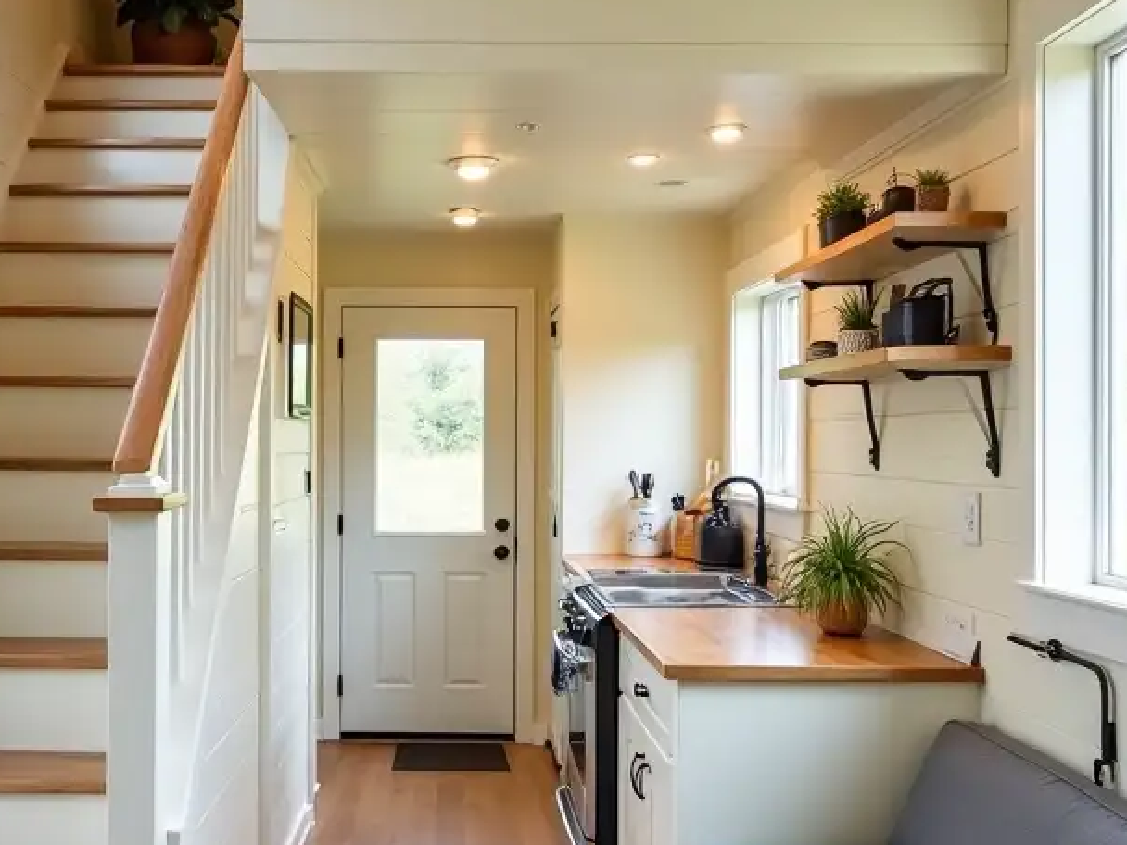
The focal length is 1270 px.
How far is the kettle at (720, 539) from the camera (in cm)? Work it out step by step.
Endpoints: (720, 499), (720, 570)
True size ≈ 25.3 cm
Size in the image = 570 − 499 = 71 px
Depth = focal length × true size ÷ size in the image = 1270 × 25.3 ÷ 71 = 452.5 cm
